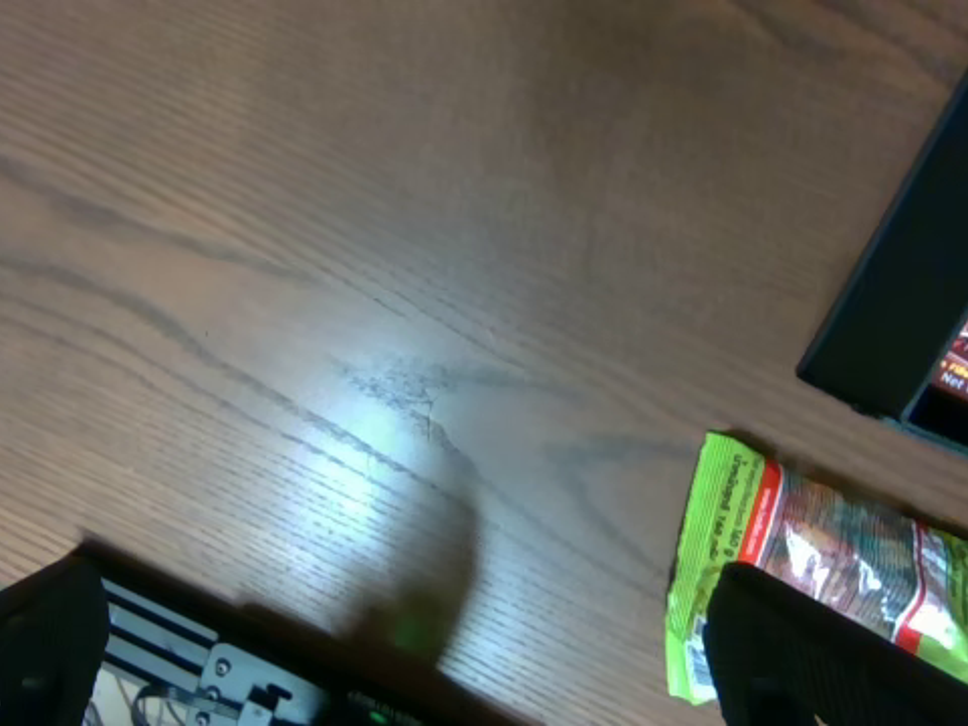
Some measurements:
> Left/right offset of the green packet with respect to the end effector? Answer in mm. Number only. Positive means right.
+243
> Work out whether, in its camera frame, the gripper shifts up or down to point straight at the green packet.
down
> What's the remaining forward stroke to the green packet? Answer in mm. Number only.
145
